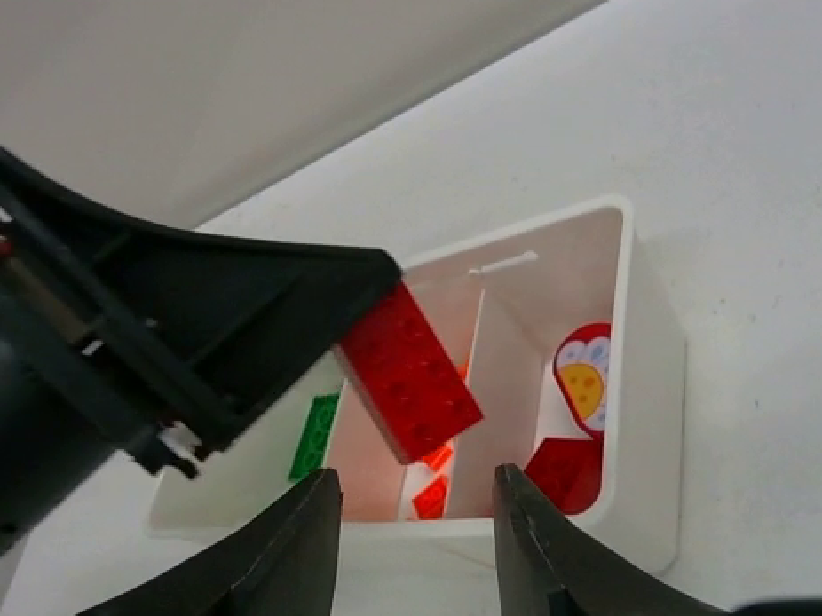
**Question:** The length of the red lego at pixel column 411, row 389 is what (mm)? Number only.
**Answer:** 50

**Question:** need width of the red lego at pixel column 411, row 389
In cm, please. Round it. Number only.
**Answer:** 3

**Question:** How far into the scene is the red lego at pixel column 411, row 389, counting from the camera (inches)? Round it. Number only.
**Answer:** 9

